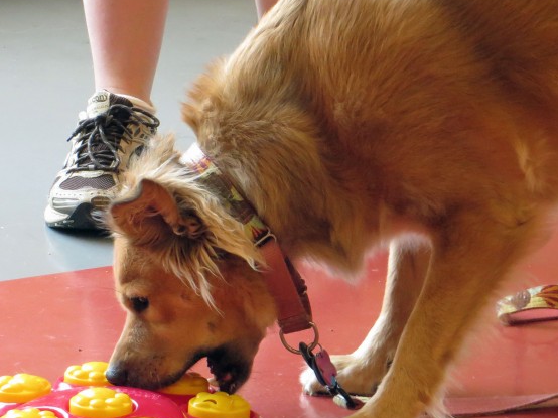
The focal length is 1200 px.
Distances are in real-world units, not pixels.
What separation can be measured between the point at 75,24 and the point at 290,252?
126 inches

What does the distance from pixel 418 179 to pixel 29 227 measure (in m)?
1.47

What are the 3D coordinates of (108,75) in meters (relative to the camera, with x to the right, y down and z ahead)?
(-0.46, -0.36, 3.22)

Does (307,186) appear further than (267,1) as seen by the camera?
No

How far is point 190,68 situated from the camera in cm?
451

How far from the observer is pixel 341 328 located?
269 centimetres

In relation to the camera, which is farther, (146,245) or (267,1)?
(267,1)

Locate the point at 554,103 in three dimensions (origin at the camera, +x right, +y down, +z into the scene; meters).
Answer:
(0.50, -0.19, 2.17)

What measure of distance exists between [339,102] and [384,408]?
0.55 meters

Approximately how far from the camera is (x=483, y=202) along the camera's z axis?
2.11 metres

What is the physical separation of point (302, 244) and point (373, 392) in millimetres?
423

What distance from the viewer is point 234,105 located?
2.14 meters

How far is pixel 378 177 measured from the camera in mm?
2111

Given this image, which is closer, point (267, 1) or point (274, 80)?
point (274, 80)

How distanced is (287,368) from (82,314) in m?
0.50

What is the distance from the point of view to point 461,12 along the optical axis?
211cm

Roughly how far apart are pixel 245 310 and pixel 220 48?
2.75 meters

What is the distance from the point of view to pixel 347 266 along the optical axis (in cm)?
224

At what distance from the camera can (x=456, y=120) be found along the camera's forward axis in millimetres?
2069

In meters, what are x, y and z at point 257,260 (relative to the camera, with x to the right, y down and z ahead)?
(-0.04, 0.09, 2.06)

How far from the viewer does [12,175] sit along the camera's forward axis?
3.57 metres
